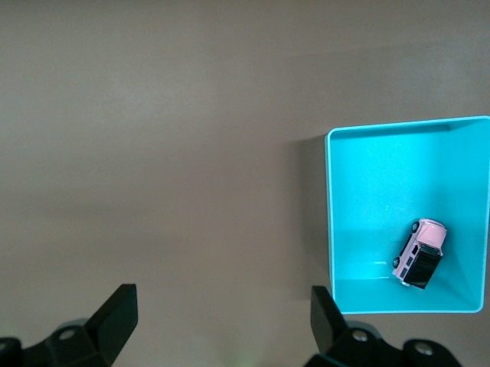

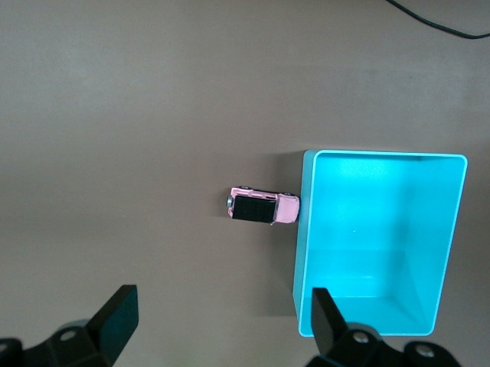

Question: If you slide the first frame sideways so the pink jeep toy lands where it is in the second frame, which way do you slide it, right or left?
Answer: Left

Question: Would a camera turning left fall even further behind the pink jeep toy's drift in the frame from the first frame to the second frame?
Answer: No

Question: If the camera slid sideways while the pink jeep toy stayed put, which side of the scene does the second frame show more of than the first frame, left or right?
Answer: Right

